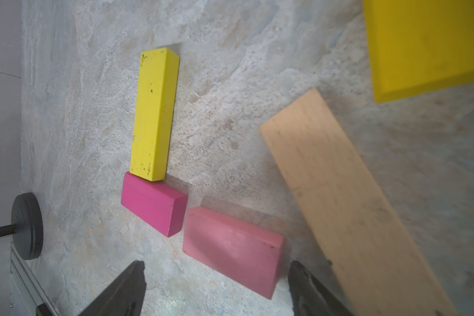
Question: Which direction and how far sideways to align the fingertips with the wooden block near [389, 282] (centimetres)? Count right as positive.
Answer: 6.7

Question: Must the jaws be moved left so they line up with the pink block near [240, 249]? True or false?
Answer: False.

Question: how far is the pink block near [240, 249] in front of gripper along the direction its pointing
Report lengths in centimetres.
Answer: 0.7

